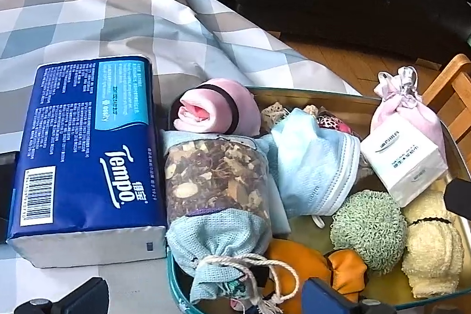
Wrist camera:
If the blue face mask were moved to the other side of the blue Tempo tissue pack at pixel (92, 158), which way would it travel in the picture, right or left?
Answer:
Left.
If I pad the canvas so the green knitted ball ends up centred, which side needs the extra padding, left or right?
Answer:
Right.
Would the horizontal pixel coordinate of the centre be smaller than that of the green knitted ball?
Answer:
Yes.
